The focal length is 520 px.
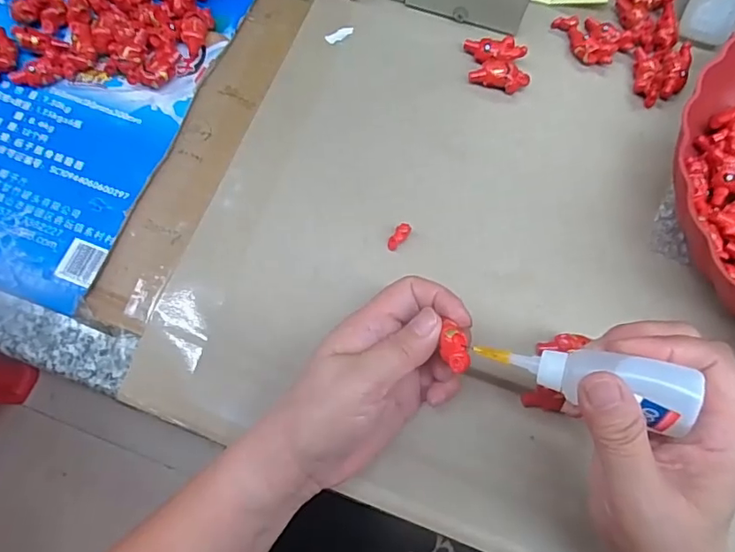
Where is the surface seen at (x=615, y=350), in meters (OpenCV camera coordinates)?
(0.106, 0.032, 0.222)

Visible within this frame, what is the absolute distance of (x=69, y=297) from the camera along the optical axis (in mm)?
310

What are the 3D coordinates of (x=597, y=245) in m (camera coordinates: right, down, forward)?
(0.149, -0.020, 0.335)

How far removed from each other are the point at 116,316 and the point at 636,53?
400 mm

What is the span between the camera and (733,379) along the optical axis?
0.205 meters

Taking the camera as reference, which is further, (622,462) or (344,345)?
(344,345)

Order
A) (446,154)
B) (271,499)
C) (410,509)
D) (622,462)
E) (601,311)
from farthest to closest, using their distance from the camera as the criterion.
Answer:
1. (446,154)
2. (601,311)
3. (410,509)
4. (271,499)
5. (622,462)

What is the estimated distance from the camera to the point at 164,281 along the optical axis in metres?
0.318

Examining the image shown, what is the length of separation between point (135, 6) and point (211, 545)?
347 mm

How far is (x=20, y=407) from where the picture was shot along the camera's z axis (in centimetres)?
99.3

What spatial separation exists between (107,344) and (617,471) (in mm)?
280

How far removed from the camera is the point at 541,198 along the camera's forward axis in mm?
344

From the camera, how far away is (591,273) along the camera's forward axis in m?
0.328

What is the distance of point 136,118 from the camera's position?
0.350 meters

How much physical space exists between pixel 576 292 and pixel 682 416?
12.7 centimetres

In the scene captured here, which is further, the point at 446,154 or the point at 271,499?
the point at 446,154

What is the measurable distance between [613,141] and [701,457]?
23.1cm

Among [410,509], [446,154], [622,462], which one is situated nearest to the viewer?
[622,462]

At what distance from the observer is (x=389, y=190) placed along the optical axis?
0.343 meters

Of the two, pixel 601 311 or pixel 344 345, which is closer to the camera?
pixel 344 345

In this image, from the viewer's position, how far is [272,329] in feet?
0.997

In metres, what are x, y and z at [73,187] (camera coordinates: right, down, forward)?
(-0.189, -0.057, 0.332)

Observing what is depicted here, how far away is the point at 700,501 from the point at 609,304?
0.139 metres
